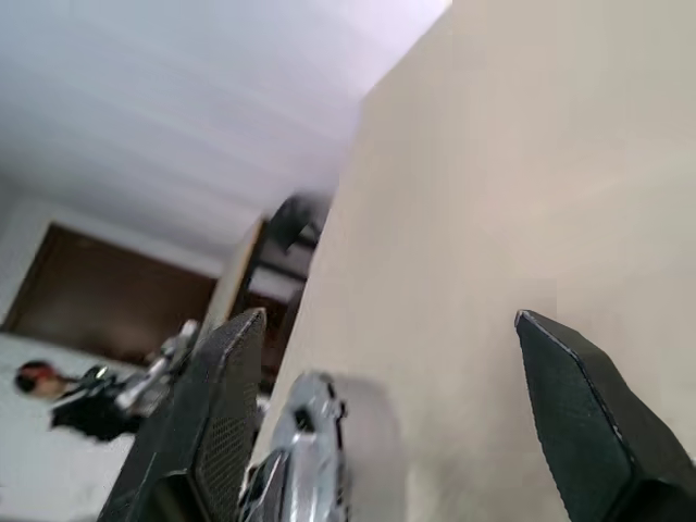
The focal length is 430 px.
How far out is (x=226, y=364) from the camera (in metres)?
0.078

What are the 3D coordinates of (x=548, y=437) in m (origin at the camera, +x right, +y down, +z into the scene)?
(0.042, 0.036, 0.087)

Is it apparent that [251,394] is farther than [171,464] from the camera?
Yes

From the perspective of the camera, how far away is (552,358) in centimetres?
8.6

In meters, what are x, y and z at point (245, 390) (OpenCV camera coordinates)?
(-0.019, 0.026, 0.087)

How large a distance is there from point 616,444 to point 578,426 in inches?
0.41

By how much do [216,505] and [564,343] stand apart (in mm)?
70

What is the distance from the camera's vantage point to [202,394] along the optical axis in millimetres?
72

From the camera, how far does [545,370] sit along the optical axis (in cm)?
8.9

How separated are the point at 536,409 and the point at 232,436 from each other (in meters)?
0.065

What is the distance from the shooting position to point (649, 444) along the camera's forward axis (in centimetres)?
6.4

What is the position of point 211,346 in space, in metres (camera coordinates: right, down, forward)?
(-0.026, 0.017, 0.086)

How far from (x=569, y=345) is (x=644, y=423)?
1.9cm

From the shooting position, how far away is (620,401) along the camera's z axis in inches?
2.77

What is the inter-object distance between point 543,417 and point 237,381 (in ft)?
0.209

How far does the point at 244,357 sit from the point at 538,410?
6.4cm

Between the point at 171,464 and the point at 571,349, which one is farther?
the point at 571,349

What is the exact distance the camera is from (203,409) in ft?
0.227

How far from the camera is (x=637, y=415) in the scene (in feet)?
0.224

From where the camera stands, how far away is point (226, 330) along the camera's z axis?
93 millimetres
